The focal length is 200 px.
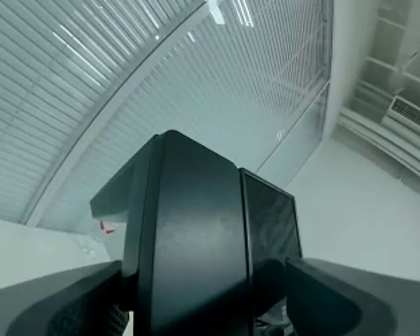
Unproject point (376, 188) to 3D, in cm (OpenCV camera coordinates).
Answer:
(207.3, 26.8, 213.0)

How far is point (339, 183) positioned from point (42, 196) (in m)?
2.715

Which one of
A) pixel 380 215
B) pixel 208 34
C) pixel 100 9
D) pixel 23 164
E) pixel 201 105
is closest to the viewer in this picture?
pixel 100 9

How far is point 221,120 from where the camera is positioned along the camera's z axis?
0.831 m

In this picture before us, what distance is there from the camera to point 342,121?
2.266 metres

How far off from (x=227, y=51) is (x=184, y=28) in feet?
0.678

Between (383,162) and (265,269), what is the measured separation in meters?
3.133

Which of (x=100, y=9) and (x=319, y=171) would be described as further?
(x=319, y=171)

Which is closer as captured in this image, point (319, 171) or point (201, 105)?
point (201, 105)

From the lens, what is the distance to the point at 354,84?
201.3 cm

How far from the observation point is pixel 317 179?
2.310m

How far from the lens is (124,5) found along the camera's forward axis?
364 mm

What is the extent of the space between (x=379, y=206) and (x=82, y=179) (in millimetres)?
2873

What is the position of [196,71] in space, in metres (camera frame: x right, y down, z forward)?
(-0.044, -0.306, 0.606)

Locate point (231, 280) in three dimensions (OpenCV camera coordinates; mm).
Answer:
(12, 58, 97)

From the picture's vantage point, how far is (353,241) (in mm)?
1941

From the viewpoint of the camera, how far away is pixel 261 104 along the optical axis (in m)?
0.968

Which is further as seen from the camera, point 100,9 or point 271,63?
point 271,63

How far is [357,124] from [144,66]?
8.545ft

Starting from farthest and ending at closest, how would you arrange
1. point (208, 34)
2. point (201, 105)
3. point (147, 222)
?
point (201, 105), point (208, 34), point (147, 222)

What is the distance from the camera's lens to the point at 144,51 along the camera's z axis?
467 mm

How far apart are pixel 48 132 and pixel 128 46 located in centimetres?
28.8

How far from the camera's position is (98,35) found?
37.1 cm
